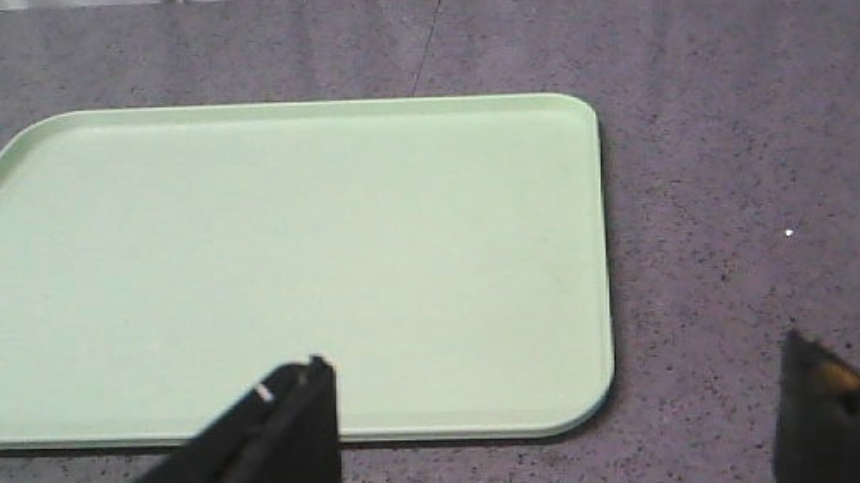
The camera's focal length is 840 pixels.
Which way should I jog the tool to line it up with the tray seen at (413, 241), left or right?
Left

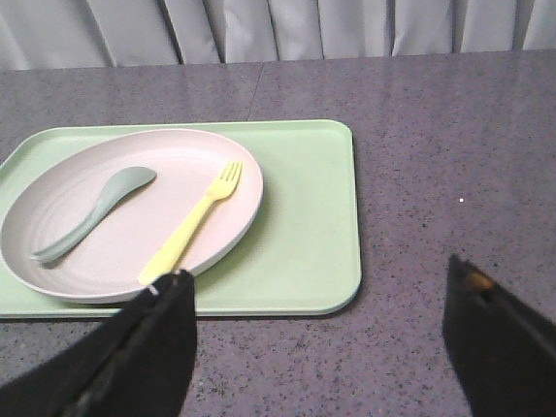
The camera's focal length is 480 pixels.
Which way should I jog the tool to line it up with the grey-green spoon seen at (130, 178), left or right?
Left

